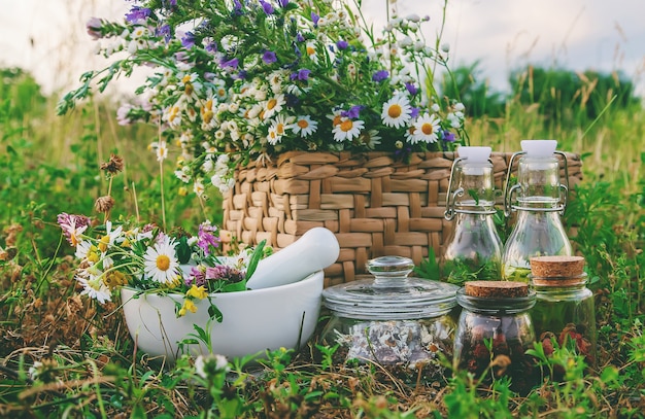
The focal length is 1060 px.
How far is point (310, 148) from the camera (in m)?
0.906
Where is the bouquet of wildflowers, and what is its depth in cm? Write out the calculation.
Position in the image: (155, 260)
Edge pixels: (66, 238), (251, 273)
Apparent size = sqrt((251 - 66)**2 + (273 - 238)**2) = 188 px
Real size ~ 14.4 cm
Depth = focal length * real size / apparent size = 1060 * 14.4 / 188 = 81.2 cm
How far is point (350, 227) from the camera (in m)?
0.913
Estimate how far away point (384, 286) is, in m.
0.825
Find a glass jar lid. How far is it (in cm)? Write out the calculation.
Position in the image: (391, 293)
Edge pixels: (323, 294), (455, 292)
Apparent size = sqrt((455 - 323)**2 + (294 - 292)**2) = 132 px
Real size ~ 10.1 cm
Depth = focal length * real size / apparent size = 1060 * 10.1 / 132 = 81.1 cm
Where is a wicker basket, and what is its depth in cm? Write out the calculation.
Position in the image: (349, 204)
Edge pixels: (226, 210), (581, 176)
Apparent size = sqrt((581 - 226)**2 + (210 - 176)**2) = 357 px
Real size ~ 31.1 cm
Depth = focal length * real size / apparent size = 1060 * 31.1 / 357 = 92.3 cm
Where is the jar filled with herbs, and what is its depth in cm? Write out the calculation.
Position in the image: (392, 317)
Edge pixels: (325, 306), (454, 323)
Apparent size = sqrt((454 - 325)**2 + (323 - 306)**2) = 130 px
Real size ~ 9.9 cm
Depth = focal length * real size / apparent size = 1060 * 9.9 / 130 = 80.7 cm
